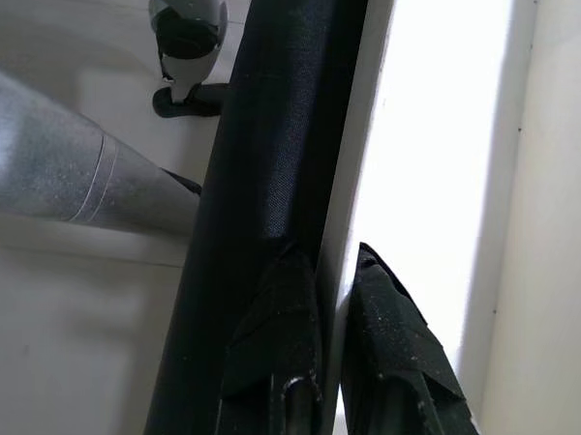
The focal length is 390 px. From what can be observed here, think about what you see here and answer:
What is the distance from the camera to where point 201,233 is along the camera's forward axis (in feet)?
0.402

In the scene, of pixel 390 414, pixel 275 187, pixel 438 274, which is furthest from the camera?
pixel 438 274

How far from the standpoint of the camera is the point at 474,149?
0.164 meters

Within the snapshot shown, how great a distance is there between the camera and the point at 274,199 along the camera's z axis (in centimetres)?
11.4

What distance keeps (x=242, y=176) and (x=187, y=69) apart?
41.3 cm

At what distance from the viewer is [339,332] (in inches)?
2.95

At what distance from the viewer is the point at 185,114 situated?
745 millimetres

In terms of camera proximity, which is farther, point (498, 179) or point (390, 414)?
point (498, 179)

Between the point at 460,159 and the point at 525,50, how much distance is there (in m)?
0.068

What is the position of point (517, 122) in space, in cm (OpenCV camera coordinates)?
(10.2, -4.3, 17.7)

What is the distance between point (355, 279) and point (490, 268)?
0.115 m

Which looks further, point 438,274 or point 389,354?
point 438,274

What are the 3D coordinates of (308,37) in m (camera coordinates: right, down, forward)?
(0.006, -0.058, 0.126)

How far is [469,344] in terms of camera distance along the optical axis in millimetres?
165

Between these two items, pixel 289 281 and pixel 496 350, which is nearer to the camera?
pixel 289 281

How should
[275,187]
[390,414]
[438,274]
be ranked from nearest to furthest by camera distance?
1. [390,414]
2. [275,187]
3. [438,274]

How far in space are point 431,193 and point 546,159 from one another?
5.6 cm

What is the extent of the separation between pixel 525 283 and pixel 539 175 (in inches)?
1.84

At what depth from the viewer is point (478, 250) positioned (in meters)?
0.164

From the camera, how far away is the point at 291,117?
0.395 feet

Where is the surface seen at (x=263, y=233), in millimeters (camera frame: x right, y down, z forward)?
(-8, 5, 112)

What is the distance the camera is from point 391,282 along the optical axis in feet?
0.255

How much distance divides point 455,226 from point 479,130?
4.3cm
